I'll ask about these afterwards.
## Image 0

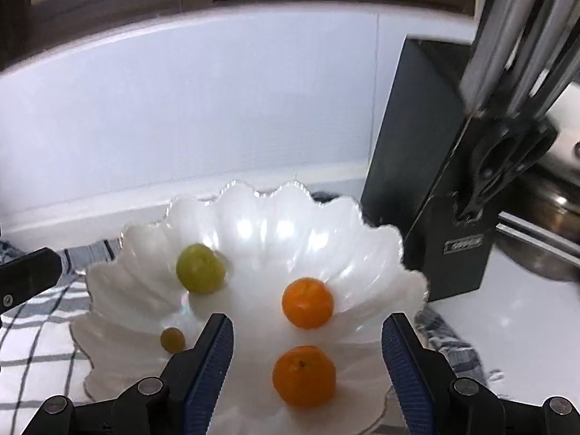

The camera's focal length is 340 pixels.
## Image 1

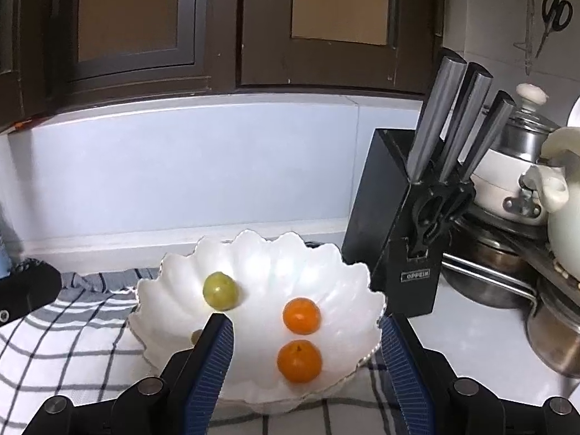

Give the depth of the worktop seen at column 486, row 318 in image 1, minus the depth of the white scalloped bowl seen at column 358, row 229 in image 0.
10.9 cm
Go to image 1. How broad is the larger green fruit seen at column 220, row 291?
5.2 cm
